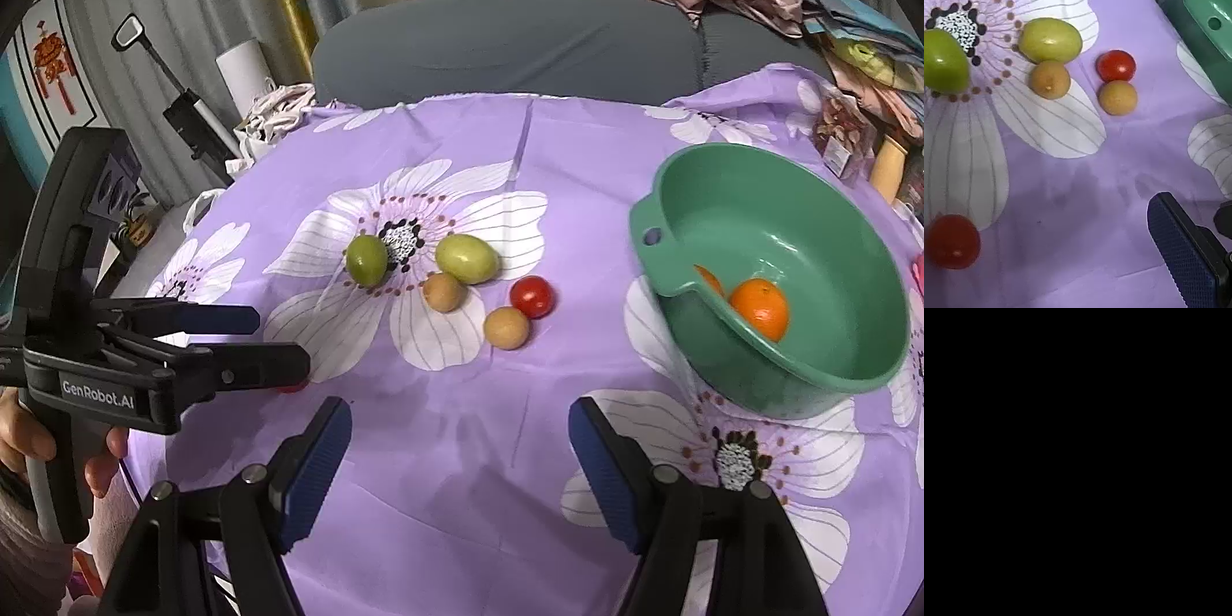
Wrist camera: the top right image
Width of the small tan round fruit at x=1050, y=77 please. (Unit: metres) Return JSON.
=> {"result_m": 0.028}
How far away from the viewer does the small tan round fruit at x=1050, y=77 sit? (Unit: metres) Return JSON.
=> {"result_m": 0.200}
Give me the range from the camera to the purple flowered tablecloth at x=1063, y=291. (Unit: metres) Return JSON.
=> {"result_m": 0.149}
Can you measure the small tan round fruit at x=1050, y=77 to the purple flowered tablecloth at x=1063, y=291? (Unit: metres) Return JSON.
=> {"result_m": 0.131}
